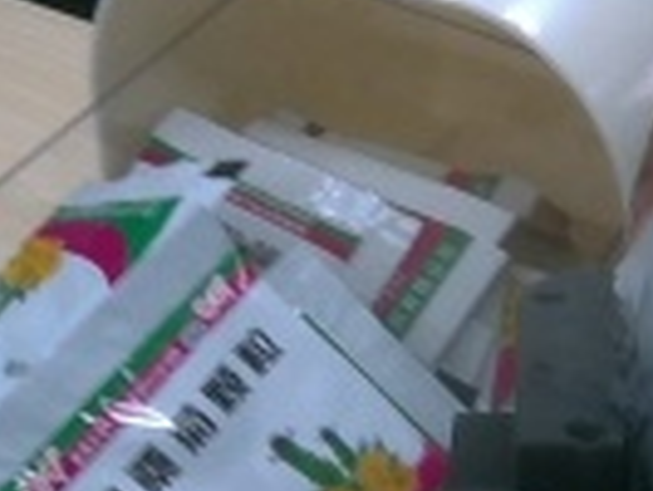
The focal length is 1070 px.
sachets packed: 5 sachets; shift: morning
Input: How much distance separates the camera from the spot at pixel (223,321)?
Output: Roughly 18.9 cm
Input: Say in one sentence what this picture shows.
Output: It shows a pile of printed sachets spilling from the opening of a rounded container, with part of a gripper nearby.
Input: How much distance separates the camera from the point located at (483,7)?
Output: Roughly 18.6 cm
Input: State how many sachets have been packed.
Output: 5 sachets
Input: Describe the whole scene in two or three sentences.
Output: Several white and silvery packets with green and pink printing lie in a loose pile, some of them in the mouth of a rounded white container lying on its side. The container rests on a light, wood-like surface. A dark grey gripper part shows at the lower right.
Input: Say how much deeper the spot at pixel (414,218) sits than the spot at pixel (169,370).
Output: Roughly 6.3 cm
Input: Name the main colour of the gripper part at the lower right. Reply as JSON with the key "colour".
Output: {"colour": "dark grey"}
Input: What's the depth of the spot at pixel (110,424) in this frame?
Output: Roughly 17.8 cm
